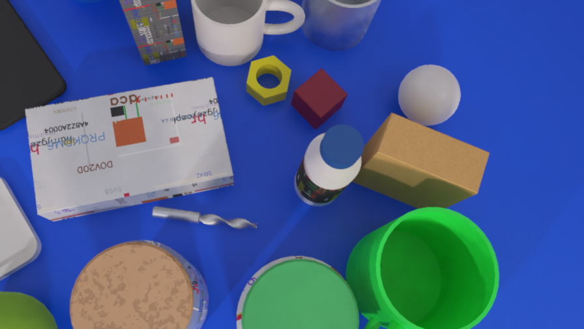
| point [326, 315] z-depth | 37.2 cm |
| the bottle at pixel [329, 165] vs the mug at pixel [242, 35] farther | The mug |
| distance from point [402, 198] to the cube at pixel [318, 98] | 12.0 cm |
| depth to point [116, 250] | 33.1 cm |
